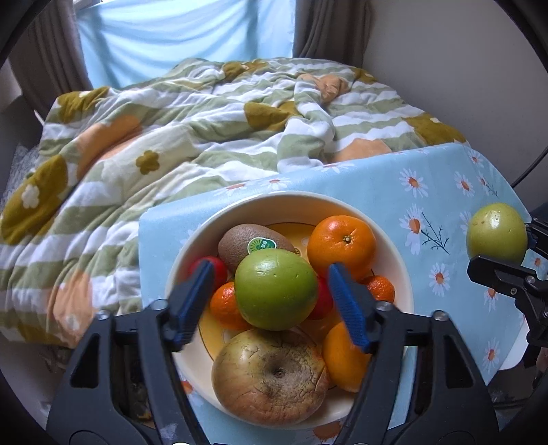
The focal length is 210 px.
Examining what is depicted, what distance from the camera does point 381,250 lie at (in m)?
0.169

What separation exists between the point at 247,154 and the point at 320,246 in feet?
1.361

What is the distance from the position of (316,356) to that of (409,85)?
4.119ft

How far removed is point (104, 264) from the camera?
0.347 metres

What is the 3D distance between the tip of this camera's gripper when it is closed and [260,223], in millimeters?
66

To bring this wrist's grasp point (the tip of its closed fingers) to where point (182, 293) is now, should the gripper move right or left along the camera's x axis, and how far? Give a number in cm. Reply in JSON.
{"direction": "left", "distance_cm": 3.9}

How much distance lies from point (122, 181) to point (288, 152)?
42.2cm

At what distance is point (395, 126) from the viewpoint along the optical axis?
0.575 m

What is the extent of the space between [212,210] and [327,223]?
0.403 feet

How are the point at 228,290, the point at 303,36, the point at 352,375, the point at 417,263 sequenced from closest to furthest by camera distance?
the point at 352,375 < the point at 228,290 < the point at 417,263 < the point at 303,36

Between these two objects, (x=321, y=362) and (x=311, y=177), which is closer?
(x=321, y=362)

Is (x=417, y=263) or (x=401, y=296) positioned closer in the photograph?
(x=401, y=296)

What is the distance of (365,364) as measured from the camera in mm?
92

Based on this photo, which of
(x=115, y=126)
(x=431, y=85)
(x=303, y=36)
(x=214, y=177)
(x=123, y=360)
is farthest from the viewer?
(x=303, y=36)

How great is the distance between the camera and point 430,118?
1.806ft

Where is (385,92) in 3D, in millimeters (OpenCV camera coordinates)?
(507, -522, 741)

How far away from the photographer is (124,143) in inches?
19.32

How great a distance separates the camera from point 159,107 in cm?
58.3

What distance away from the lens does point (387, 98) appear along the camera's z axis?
71.7cm

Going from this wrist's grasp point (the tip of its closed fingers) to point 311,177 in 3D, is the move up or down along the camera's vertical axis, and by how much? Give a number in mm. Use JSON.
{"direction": "up", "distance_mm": 74}

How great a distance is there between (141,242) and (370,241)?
0.726ft

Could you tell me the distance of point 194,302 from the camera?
8.1cm

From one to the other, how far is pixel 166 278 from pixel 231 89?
0.801m

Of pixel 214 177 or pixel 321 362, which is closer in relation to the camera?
pixel 321 362

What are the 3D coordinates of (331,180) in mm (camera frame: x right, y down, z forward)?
(71, -35, 247)

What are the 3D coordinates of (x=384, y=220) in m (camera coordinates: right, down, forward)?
(0.130, 0.013, 0.219)

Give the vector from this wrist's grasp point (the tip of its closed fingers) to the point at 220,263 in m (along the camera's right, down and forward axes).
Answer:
(-0.040, 0.007, 0.025)
